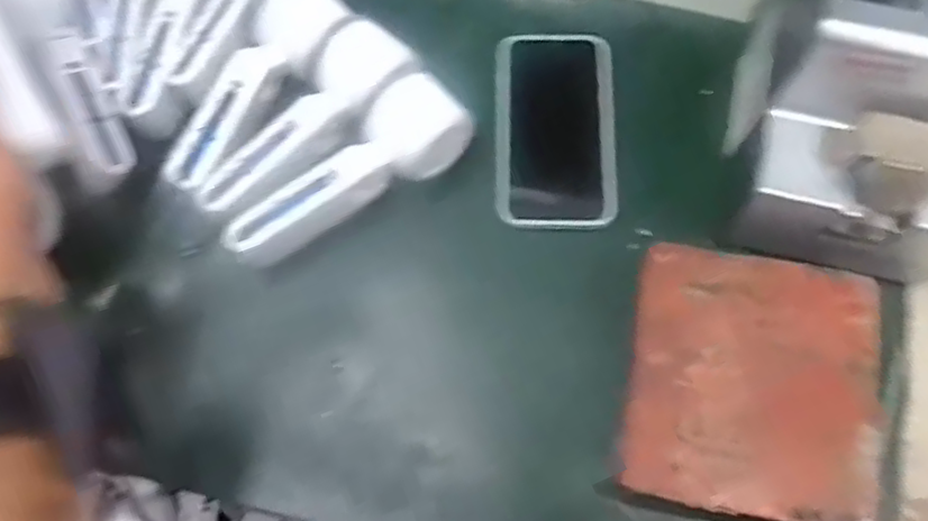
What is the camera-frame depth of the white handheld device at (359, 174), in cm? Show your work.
Edges: (251, 266), (451, 94)
Real size across the view: about 17.1 cm
Apparent size = sqrt((451 - 251)^2 + (266 - 94)^2) = 264 px
Focal length: about 710 px
Depth = focal length * real size / apparent size = 710 * 17.1 / 264 = 46.0 cm
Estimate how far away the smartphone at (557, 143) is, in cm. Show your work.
Edges: (557, 35), (556, 228)
Real size across the view: about 13.3 cm
Apparent size = sqrt((557 - 556)^2 + (228 - 35)^2) = 193 px
Depth = focal length * real size / apparent size = 710 * 13.3 / 193 = 48.9 cm
